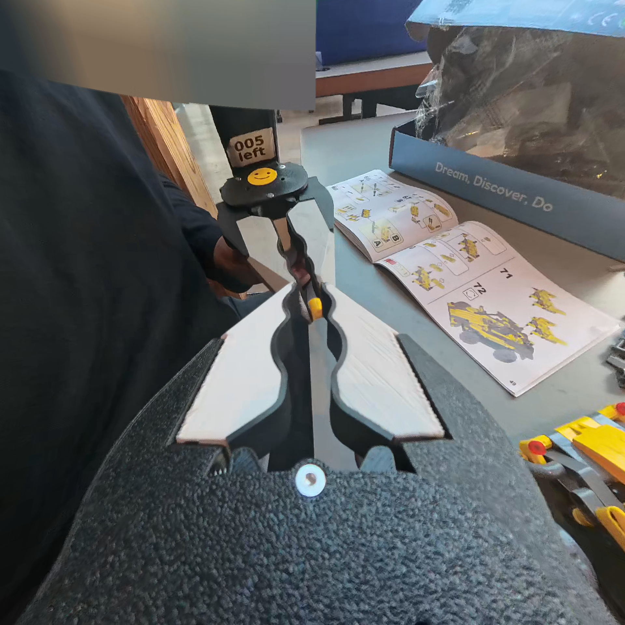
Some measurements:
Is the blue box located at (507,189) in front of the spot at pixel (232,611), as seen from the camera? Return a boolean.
false
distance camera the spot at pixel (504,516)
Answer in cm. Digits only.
5.0
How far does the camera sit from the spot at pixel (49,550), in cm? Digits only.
14.8
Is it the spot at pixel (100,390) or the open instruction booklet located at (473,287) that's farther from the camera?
open instruction booklet located at (473,287)
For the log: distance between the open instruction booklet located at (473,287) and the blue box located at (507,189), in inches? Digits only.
5.9
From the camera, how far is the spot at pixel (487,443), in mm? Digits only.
62
